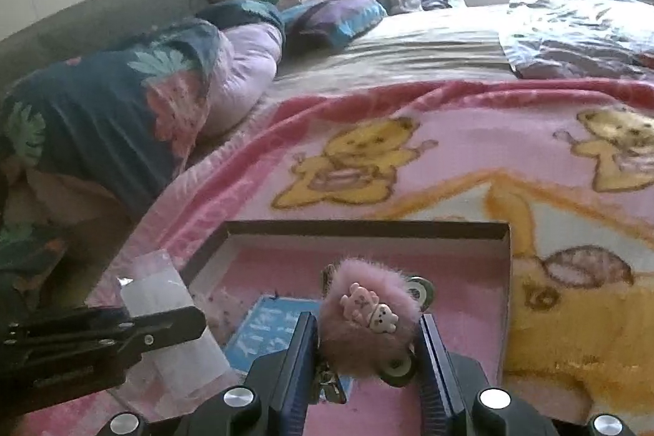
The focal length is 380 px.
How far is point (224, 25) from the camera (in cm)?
90.9
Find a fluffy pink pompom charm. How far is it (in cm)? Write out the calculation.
Pixel: (367, 323)
Endpoints: (320, 311), (415, 329)
Span in the image = sqrt((415 - 320)^2 + (329 - 311)^2) = 97 px
Actual span: about 2.9 cm
Distance = focal length * actual span / span in the image = 380 * 2.9 / 97 = 11.4 cm
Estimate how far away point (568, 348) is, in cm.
23.1
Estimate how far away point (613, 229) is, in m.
0.30
